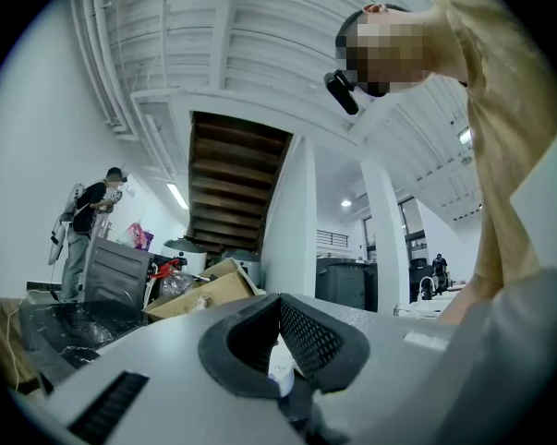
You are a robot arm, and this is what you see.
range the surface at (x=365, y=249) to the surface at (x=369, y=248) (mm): 384
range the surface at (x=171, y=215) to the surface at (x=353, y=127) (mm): 4829
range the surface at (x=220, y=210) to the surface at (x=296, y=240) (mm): 1667
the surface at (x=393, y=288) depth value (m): 1.00
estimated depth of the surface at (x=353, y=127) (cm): 148
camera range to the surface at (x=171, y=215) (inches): 143
